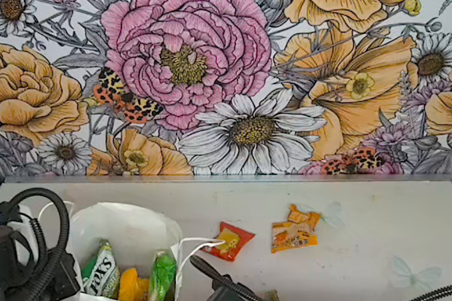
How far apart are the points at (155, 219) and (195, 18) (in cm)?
41.3
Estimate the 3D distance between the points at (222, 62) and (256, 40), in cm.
8.2
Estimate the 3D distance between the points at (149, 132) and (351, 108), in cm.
45.7
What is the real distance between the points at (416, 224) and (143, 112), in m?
0.668
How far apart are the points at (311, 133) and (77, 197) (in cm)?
57.2
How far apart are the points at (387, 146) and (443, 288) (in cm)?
76.1
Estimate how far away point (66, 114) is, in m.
1.123
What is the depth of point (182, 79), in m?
1.055
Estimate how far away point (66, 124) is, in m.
1.146
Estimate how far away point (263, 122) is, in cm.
114.4
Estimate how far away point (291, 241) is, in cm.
108.1
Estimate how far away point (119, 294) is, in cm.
83.8
